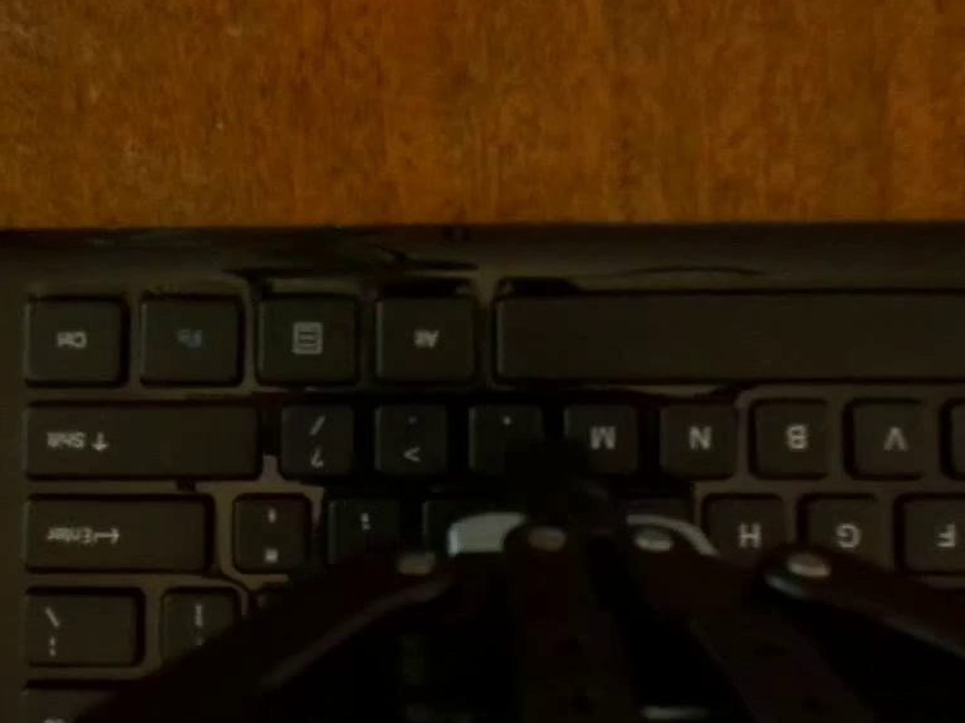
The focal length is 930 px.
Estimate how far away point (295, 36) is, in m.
0.201
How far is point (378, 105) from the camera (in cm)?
20.1
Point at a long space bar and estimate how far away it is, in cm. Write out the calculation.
Position in the image: (784, 336)
Edges: (791, 293), (791, 379)
Span in pixels = 379 − 293 = 86 px
Actual span ≈ 1.7 cm
Distance from the camera = focal length × actual span ÷ span in pixels = 930 × 1.7 ÷ 86 = 18.4 cm
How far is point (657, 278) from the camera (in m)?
0.187
